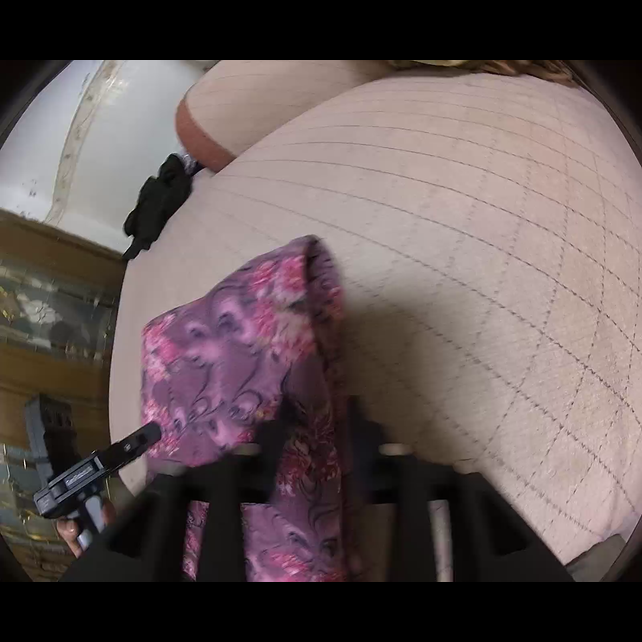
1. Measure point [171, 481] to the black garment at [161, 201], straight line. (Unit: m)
Around 0.620 m.
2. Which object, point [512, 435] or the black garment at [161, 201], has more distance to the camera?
I'd go with the black garment at [161, 201].
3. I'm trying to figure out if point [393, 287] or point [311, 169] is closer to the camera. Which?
Point [393, 287] is closer.
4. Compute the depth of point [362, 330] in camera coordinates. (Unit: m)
Estimated at 0.158 m.
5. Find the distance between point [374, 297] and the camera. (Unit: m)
Around 0.159 m.
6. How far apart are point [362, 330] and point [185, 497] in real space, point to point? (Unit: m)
0.135 m
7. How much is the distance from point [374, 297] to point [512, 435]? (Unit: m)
Straight line: 0.123 m.
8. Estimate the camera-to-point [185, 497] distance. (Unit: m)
0.061 m or so.
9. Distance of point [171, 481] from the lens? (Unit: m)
Estimated at 0.061 m.
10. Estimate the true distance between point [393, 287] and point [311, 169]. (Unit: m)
~0.188 m
